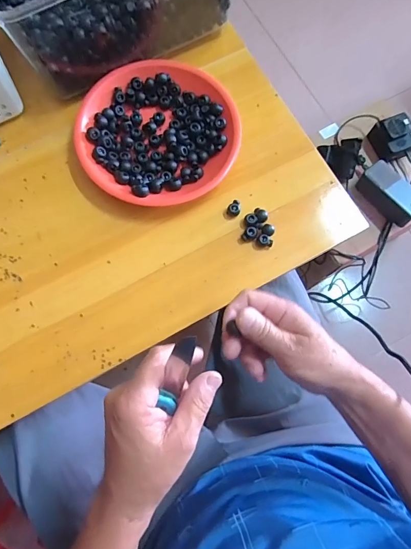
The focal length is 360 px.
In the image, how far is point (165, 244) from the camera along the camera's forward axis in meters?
0.43

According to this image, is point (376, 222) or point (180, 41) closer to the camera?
point (180, 41)

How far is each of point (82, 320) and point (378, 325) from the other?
2.770 ft

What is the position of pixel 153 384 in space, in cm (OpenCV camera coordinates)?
(-4.1, 8.7, 28.1)

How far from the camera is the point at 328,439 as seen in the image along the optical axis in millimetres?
446

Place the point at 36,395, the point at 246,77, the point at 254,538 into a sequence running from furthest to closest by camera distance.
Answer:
the point at 246,77, the point at 36,395, the point at 254,538

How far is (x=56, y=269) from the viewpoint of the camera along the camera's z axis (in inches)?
16.38

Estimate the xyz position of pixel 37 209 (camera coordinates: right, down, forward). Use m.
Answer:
(-0.204, -0.079, 0.436)

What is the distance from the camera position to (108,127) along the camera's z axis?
44.8 cm

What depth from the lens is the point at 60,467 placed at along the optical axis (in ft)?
1.37

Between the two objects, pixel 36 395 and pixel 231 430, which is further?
pixel 231 430

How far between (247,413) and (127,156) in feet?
1.22

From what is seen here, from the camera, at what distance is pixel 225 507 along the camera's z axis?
31.8 cm

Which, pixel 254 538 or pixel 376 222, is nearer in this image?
pixel 254 538

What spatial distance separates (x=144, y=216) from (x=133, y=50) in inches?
8.29

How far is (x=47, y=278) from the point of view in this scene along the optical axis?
412mm

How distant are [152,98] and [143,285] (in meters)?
0.24

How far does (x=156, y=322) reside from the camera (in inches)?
15.81

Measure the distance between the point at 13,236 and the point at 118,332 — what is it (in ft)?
0.57

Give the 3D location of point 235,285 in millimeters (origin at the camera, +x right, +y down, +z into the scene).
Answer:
(35, 13, 418)

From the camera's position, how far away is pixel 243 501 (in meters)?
0.32

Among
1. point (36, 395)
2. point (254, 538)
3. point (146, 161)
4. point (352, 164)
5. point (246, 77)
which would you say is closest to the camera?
point (254, 538)

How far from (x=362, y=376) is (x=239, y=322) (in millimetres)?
123
